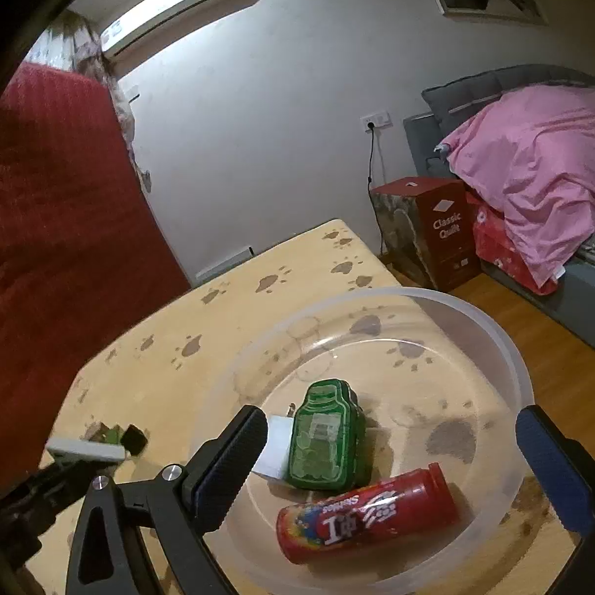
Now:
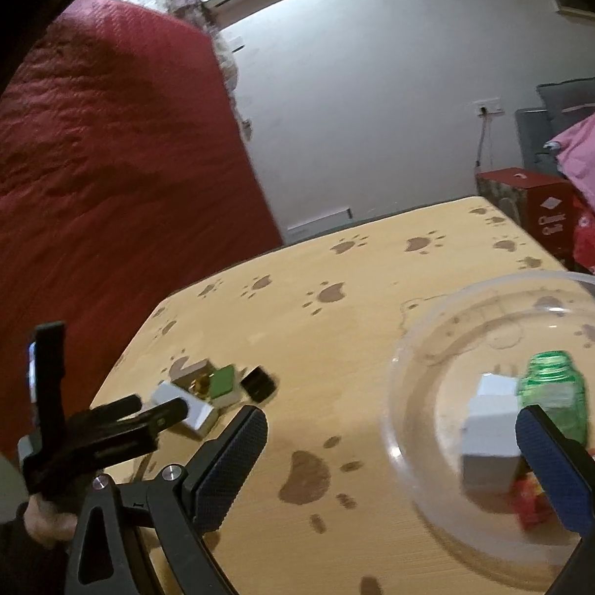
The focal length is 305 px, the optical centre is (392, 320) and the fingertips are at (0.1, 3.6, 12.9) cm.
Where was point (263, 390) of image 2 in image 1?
[136, 444]
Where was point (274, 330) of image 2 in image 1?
[151, 389]
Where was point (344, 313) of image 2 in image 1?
[199, 365]
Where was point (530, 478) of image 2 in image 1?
[287, 513]
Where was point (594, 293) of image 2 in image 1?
[418, 303]
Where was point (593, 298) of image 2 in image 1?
[418, 308]
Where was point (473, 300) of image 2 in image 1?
[292, 333]
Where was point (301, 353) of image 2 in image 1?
[165, 408]
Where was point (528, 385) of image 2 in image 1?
[297, 422]
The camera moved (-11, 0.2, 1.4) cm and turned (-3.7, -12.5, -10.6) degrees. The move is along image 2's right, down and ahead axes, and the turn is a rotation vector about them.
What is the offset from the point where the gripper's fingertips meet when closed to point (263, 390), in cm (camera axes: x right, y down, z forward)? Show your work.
In image 1: (136, 444)
Lens distortion: too large to triangulate
Depth by eye ≈ 25.6 cm
Right of the camera ≈ -11.9 cm
Down from the camera ≈ 6.4 cm
Offset = (right, down, depth) - fingertips = (-11.9, 6.4, 25.6) - (0.1, 3.6, 12.9) = (-12.0, 2.8, 12.7) cm
Would the fingertips close on that exact spot? no
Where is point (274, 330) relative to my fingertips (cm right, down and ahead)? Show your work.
In image 1: (151, 389)
Lens distortion: too large to triangulate
Depth by eye ≈ 34.8 cm
Right of the camera ≈ -14.3 cm
Down from the camera ≈ 1.2 cm
Offset = (right, down, depth) - fingertips = (-14.3, 1.2, 34.8) - (0.1, 3.6, 12.9) = (-14.4, -2.4, 21.9) cm
Would the fingertips close on that exact spot? no
